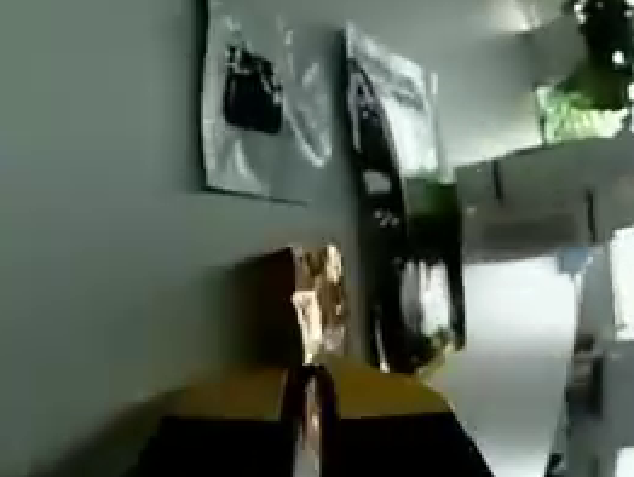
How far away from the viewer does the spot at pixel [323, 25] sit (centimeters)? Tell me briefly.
The spot at pixel [323, 25] sits 18.5 cm from the camera.
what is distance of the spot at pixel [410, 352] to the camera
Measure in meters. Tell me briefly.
The spot at pixel [410, 352] has a depth from the camera of 0.214 m.
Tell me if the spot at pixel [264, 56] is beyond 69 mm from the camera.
yes
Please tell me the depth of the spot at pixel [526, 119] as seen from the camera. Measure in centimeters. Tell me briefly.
Looking through the camera, the spot at pixel [526, 119] is about 69.2 cm away.
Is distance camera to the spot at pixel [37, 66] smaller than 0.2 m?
yes
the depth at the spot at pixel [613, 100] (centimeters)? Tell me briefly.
The distance from the camera to the spot at pixel [613, 100] is 89.3 cm.
